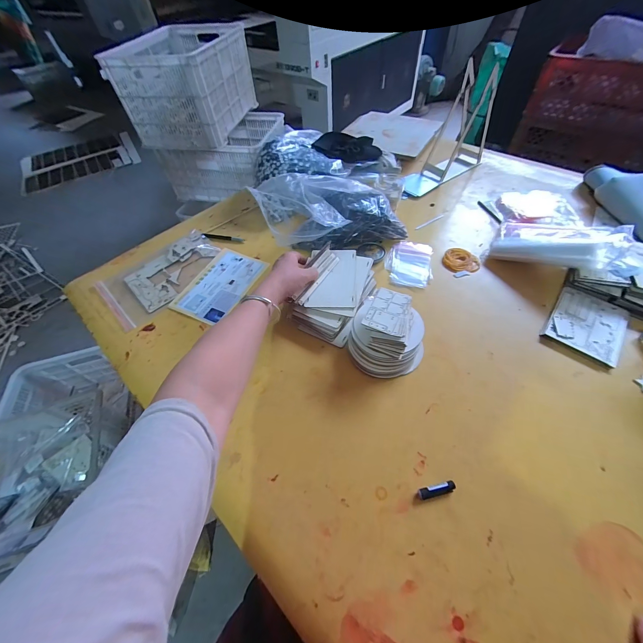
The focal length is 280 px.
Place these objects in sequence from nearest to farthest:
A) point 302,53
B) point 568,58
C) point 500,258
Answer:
point 500,258 → point 568,58 → point 302,53

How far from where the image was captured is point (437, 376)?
0.478 metres

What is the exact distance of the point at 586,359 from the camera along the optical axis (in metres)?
0.485

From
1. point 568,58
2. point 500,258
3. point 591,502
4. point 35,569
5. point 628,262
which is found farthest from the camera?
point 568,58

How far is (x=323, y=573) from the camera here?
0.337 metres

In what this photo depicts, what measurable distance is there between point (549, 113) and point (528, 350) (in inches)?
44.62

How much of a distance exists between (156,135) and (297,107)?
1295mm

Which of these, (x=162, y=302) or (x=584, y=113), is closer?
(x=162, y=302)

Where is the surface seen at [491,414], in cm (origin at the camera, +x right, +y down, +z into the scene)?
(26.8, 14.7, 43.6)

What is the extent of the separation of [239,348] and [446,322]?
0.401 meters

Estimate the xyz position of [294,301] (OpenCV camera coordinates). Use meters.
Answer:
(-0.052, -0.039, 0.538)

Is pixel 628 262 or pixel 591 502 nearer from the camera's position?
pixel 591 502

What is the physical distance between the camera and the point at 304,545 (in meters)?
0.353

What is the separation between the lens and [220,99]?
126.5 cm

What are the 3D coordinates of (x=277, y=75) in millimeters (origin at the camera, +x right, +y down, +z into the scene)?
(-323, -1810, 2036)

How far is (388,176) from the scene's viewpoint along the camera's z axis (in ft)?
2.775

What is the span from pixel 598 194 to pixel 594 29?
698mm

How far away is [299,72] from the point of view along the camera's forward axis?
1.845m

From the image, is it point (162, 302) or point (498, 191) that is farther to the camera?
point (498, 191)

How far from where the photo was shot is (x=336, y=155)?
0.875 m

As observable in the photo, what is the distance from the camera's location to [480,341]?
514mm

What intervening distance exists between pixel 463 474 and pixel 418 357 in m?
0.184

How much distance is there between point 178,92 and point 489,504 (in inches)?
71.08
